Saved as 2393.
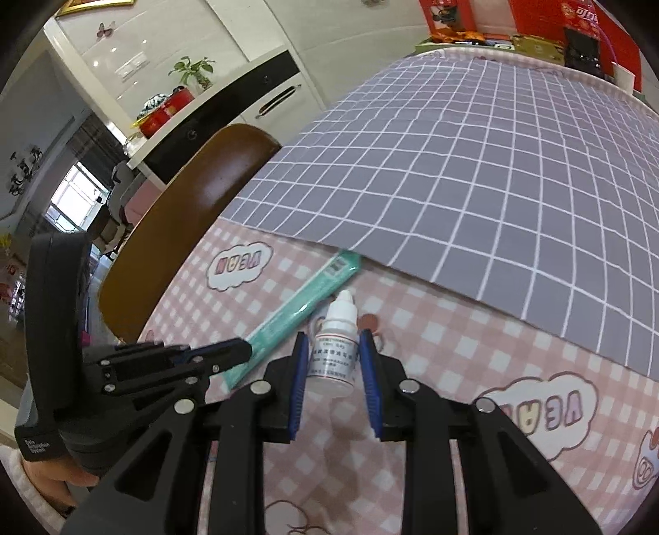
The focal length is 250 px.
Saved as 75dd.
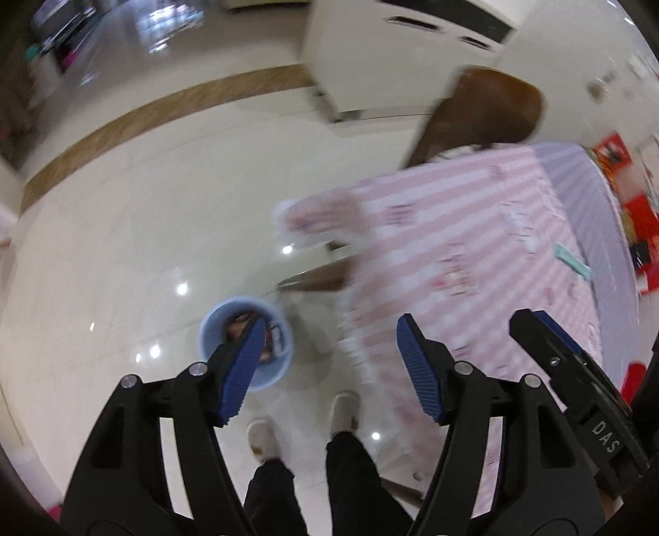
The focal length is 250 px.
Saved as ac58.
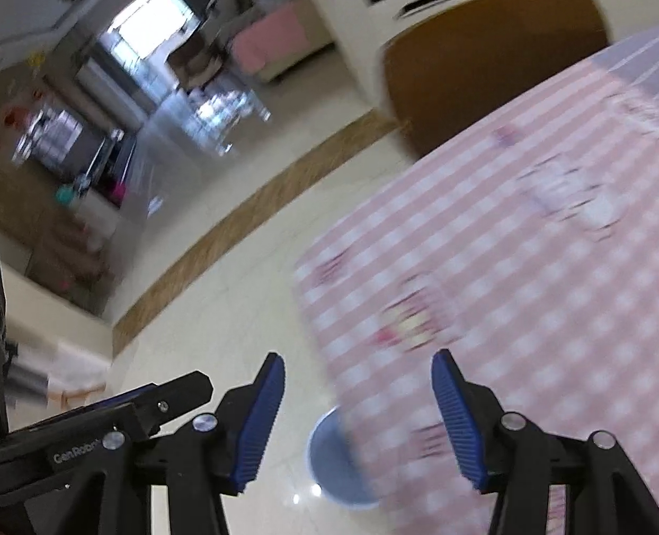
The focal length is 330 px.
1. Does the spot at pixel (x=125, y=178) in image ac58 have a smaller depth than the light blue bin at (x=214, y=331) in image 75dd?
No.
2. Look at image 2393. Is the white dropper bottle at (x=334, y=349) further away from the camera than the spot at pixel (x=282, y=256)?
No.
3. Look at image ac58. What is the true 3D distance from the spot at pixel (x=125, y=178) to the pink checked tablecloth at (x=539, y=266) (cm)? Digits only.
415.6
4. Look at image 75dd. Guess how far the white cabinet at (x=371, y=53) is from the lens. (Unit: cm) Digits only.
77.6
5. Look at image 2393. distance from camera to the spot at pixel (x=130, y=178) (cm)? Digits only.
358.4
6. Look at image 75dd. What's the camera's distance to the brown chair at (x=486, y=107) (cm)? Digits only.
28.4
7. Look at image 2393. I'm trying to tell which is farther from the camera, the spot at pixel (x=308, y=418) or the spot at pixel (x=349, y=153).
spot at pixel (x=349, y=153)
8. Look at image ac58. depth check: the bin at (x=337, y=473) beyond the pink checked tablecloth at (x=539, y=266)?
Yes.
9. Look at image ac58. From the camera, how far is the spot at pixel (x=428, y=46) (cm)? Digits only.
26.8
